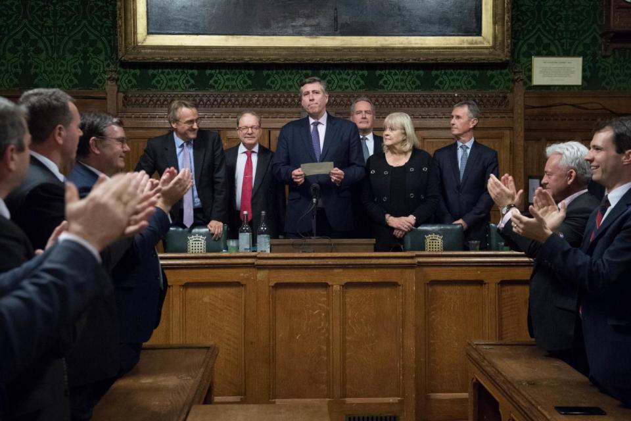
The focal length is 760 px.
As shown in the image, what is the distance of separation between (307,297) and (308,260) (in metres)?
0.21

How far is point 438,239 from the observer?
4.85m

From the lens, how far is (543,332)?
3.23 m

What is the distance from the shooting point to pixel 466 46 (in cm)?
750

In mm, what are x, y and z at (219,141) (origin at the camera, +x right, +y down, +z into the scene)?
(-699, -507, 5543)

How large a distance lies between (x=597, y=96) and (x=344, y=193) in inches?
141

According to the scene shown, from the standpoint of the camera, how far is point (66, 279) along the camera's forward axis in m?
1.43

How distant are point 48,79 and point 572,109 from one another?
5.22m

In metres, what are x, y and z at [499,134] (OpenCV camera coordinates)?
(1.77, -0.73, 7.30)

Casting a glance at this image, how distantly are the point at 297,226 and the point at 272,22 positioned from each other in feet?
9.40

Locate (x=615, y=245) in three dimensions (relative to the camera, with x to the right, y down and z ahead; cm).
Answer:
(103, 12, 262)

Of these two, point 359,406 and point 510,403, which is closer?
point 510,403

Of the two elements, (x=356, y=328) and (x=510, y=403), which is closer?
(x=510, y=403)

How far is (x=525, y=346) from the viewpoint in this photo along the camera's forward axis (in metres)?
3.48

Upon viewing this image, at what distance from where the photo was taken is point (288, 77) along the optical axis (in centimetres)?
752

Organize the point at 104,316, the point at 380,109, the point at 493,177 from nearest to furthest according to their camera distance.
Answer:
the point at 104,316 → the point at 493,177 → the point at 380,109

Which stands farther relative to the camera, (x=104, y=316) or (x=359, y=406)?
(x=359, y=406)

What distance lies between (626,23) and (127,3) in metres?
4.88

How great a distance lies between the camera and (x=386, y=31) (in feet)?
24.5

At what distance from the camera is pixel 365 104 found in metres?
5.99

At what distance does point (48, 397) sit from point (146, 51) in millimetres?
6015

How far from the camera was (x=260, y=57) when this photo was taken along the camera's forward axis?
24.3ft

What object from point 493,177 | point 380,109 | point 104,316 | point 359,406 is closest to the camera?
point 104,316
